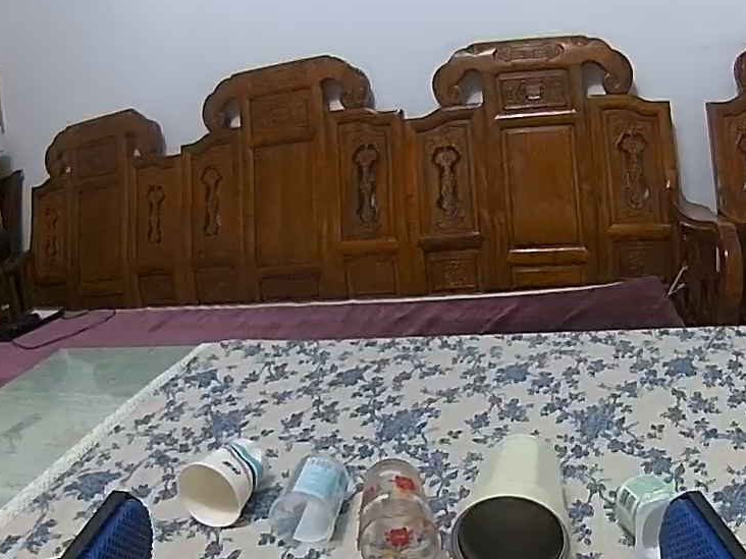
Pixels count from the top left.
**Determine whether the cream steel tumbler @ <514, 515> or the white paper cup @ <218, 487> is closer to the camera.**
I'd say the cream steel tumbler.

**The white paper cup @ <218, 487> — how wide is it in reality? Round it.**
Probably around 0.06 m.

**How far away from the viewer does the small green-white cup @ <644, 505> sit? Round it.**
Close to 0.44 m.

